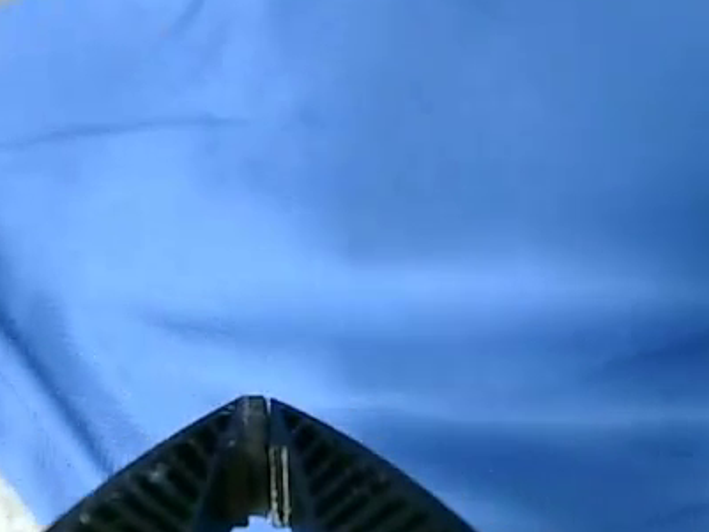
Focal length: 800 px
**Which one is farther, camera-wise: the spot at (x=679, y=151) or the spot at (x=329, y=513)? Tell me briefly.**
The spot at (x=679, y=151) is farther.

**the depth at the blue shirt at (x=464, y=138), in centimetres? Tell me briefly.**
Roughly 14.5 cm from the viewpoint.

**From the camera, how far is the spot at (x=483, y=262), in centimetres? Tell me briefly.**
Somewhere near 15.6 cm.

